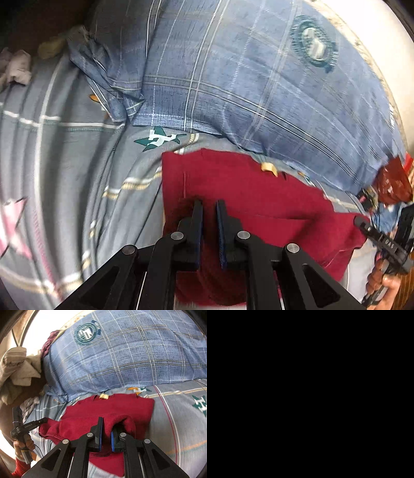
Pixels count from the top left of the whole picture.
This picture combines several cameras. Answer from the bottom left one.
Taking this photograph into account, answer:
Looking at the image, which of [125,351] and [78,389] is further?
[78,389]

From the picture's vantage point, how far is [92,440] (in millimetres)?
72

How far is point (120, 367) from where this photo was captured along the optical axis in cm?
32.6

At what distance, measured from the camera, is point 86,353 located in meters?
0.352

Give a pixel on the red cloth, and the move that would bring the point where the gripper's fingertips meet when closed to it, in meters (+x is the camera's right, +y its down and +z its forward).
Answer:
(110,408), offset (0.021, 0.002, 0.144)

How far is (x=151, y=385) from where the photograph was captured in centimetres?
30.9

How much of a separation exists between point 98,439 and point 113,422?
0.029m

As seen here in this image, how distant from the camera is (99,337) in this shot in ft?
0.962

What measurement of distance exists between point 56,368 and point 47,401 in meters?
0.256

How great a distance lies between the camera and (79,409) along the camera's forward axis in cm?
35.2

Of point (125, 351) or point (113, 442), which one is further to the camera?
point (125, 351)

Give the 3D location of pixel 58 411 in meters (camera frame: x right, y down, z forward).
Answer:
(-0.312, 0.097, 0.485)

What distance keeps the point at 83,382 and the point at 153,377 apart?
0.361 metres

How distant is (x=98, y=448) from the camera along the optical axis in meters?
0.063

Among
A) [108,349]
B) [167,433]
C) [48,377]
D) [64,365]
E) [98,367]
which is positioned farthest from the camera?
[48,377]

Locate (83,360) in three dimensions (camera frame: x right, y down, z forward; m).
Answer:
(-0.107, -0.192, 0.378)

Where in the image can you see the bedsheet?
[181, 413]

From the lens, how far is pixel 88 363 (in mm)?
374

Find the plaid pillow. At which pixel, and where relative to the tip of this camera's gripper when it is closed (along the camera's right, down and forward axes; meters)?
(129, 355), offset (0.106, -0.211, 0.158)

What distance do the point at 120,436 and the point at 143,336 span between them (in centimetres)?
35.2
